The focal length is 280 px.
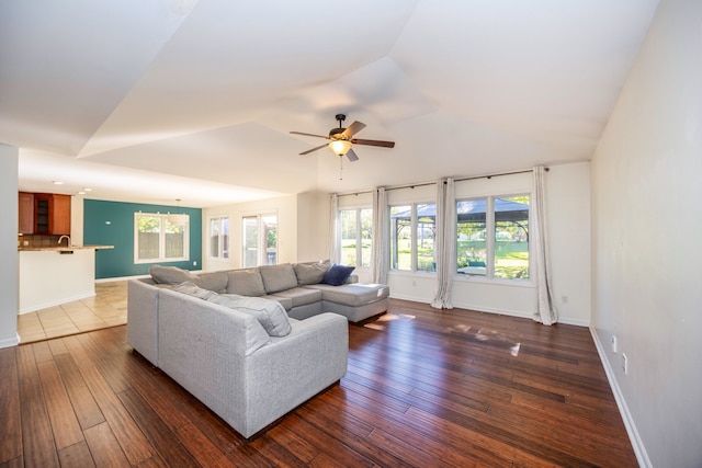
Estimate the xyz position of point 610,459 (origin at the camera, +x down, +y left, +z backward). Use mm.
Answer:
(1396, -1603, -1752)

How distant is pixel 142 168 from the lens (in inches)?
183

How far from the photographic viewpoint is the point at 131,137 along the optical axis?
341 centimetres

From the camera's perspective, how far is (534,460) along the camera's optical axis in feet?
5.70

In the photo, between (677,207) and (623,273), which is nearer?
(677,207)

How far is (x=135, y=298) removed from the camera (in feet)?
10.6

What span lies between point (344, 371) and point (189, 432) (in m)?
1.27

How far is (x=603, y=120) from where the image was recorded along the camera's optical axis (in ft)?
9.36

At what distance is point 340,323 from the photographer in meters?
2.61

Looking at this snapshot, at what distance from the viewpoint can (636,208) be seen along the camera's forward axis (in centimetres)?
192

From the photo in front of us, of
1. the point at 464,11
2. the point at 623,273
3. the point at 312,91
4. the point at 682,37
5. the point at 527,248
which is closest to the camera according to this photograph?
the point at 682,37

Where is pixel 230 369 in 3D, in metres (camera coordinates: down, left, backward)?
(0.94, 0.83, -1.96)

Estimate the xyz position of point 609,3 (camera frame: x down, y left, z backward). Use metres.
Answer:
(-1.22, -1.37, -1.50)

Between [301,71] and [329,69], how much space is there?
28 centimetres

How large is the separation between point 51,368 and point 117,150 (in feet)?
9.27

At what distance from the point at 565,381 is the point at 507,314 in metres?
2.45

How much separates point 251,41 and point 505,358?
378 cm

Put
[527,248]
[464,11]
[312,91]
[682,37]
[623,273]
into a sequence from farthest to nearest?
[527,248] > [312,91] > [623,273] > [464,11] > [682,37]

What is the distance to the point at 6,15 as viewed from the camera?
4.18ft

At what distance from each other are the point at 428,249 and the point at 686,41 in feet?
16.8

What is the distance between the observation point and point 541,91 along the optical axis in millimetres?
2514

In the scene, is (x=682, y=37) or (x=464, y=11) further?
(x=464, y=11)

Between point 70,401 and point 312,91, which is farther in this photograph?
point 312,91
